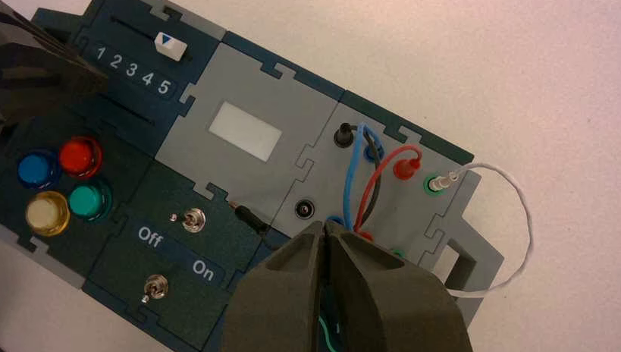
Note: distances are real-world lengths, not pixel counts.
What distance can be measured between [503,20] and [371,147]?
0.21 meters

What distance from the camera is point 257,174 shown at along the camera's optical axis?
223 millimetres

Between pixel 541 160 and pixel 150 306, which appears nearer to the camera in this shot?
pixel 150 306

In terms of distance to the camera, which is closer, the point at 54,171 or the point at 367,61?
the point at 54,171

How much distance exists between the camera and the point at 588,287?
283 millimetres

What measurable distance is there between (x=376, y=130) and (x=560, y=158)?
19.6 cm

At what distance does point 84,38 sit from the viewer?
0.788 ft

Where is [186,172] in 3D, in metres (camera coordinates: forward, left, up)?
(0.227, 0.088, 0.002)

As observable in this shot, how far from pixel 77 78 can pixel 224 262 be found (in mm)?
150

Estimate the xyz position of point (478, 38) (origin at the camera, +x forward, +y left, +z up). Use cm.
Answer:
(30.7, -15.9, 13.1)

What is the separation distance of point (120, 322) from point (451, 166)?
1.080 feet

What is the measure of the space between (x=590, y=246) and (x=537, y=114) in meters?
0.12

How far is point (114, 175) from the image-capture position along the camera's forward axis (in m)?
0.23

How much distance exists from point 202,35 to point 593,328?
40.3cm

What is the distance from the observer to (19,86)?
18.0cm

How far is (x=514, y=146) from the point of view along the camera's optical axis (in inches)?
11.67

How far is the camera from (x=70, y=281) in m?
0.23

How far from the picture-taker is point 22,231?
232mm

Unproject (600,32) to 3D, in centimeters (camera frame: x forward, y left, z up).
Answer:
(30.0, -26.7, 13.2)

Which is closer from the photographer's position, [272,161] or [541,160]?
[272,161]

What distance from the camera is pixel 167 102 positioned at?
0.23 meters
